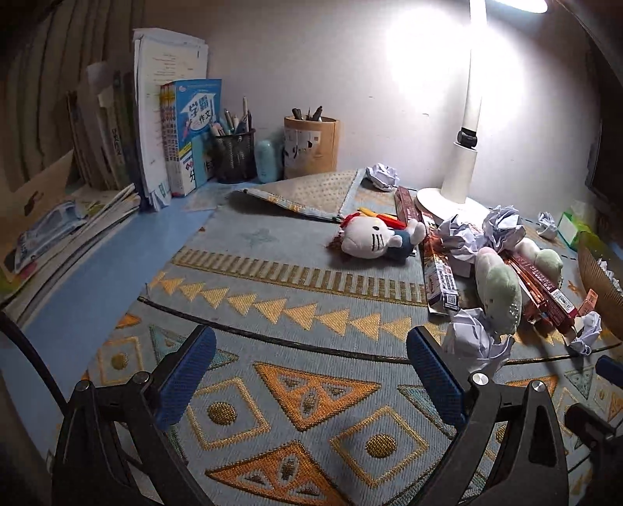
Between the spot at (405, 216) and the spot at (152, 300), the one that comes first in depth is the spot at (152, 300).
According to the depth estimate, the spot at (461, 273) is twenty-two centimetres from the camera.
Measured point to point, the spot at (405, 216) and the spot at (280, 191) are seventeen centimetres apart.
